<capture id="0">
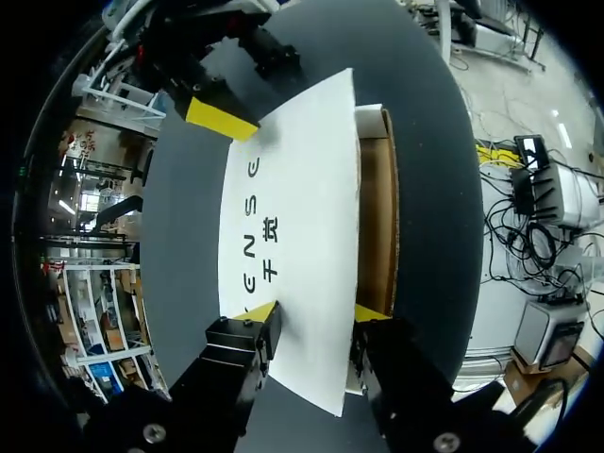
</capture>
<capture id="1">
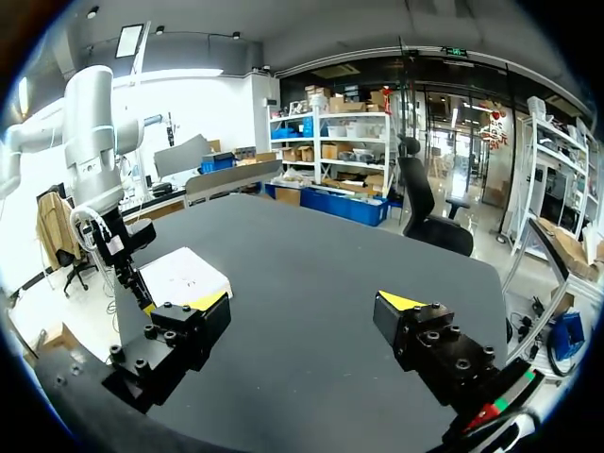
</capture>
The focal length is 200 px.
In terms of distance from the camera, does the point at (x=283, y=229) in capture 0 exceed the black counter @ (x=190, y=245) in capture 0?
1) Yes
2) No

2

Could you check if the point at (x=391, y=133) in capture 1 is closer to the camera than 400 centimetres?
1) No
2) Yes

2

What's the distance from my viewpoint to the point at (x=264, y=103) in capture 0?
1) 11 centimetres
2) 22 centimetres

2

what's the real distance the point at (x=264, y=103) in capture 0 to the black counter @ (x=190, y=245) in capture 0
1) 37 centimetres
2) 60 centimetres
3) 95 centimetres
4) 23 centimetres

4

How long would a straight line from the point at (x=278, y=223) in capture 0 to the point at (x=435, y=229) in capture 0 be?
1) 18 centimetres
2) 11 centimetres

2

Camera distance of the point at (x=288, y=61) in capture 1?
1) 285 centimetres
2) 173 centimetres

1

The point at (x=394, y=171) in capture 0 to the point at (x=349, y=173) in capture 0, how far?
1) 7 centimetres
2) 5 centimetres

1

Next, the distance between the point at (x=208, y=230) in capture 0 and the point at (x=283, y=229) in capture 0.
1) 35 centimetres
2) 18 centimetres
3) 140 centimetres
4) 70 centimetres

2

